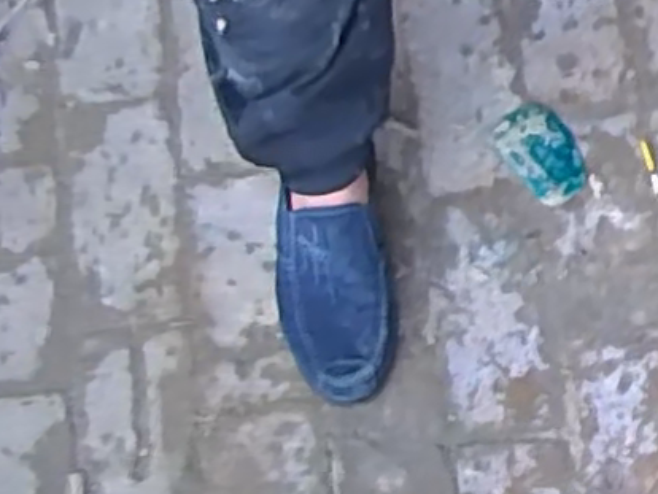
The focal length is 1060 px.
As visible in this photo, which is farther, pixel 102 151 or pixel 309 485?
pixel 102 151

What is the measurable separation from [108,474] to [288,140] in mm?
339

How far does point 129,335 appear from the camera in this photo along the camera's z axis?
975 millimetres

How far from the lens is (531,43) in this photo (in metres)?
1.037

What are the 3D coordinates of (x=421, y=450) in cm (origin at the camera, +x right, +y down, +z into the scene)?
(8.2, 17.9, 91.6)

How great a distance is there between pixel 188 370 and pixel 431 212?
0.872ft

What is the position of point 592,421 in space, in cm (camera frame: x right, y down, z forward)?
(23.2, 15.3, 90.3)

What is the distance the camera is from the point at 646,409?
899 millimetres

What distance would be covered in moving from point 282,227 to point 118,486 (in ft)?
0.867

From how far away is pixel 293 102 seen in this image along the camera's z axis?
2.640 feet

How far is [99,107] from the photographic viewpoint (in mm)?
1060

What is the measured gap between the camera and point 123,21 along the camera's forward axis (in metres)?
1.086

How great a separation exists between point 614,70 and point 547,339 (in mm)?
277

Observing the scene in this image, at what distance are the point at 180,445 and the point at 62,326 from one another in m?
0.157

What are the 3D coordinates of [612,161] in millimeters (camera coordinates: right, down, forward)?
(268, -81, 992)

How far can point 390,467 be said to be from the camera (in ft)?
2.986

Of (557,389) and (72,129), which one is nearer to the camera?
(557,389)

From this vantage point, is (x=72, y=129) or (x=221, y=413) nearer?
(x=221, y=413)

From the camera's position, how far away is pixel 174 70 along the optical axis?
42.44 inches

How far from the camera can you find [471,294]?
955mm

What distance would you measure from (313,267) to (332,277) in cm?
1.8
